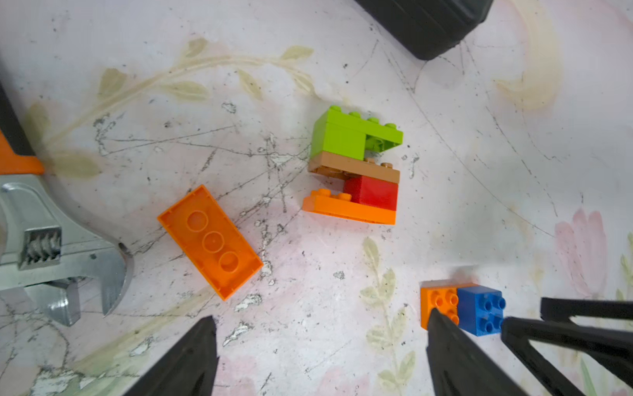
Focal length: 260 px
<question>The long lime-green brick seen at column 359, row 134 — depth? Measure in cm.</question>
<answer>About 18.5 cm</answer>
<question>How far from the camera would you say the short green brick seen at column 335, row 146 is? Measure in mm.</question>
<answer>About 178 mm</answer>
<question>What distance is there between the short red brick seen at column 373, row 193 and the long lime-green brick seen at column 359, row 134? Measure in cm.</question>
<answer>About 4.1 cm</answer>
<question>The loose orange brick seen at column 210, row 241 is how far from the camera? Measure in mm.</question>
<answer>About 169 mm</answer>
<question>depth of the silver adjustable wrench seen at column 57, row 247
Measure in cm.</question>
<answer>About 14.5 cm</answer>
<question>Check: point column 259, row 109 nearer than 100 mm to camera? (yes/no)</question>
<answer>No</answer>
